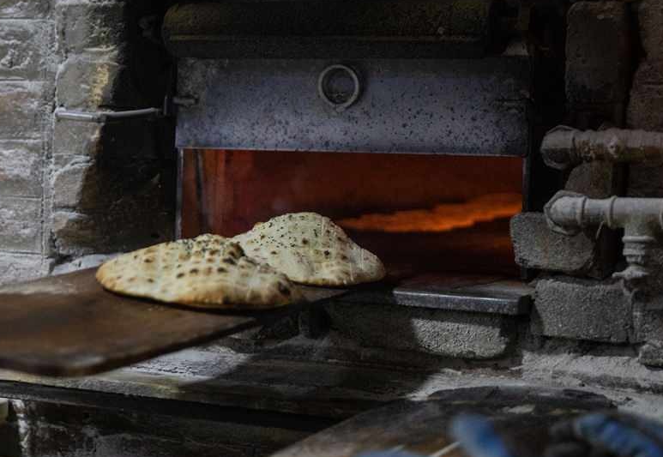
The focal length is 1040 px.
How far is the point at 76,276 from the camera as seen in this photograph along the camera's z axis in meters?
2.50

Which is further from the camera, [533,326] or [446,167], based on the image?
[446,167]

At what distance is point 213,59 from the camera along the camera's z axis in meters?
3.05

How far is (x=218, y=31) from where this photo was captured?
2840 millimetres

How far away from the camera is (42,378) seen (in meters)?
2.75

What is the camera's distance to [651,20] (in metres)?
2.51

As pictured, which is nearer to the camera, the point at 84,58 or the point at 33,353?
the point at 33,353

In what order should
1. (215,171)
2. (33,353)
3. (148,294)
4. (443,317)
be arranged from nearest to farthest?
(33,353)
(148,294)
(443,317)
(215,171)

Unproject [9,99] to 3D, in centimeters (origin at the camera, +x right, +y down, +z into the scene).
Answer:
(-98, -39, 317)

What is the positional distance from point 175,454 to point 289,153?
1001 mm

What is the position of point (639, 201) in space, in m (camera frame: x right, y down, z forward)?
(0.69, -0.06, 2.35)

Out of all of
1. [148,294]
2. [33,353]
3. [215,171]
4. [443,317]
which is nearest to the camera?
[33,353]

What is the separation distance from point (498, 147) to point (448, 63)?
27cm

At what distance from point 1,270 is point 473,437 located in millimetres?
2141

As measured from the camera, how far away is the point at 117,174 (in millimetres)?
3090

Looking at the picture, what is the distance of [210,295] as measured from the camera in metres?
2.19

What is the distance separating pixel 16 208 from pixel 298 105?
942 millimetres

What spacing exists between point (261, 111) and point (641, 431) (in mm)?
1746

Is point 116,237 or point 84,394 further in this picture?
point 116,237

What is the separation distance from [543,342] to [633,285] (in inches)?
13.5

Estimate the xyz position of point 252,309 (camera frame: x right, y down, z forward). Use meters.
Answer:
(-0.17, 0.18, 2.24)

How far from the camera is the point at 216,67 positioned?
3.05m

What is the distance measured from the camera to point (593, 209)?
2.42 metres
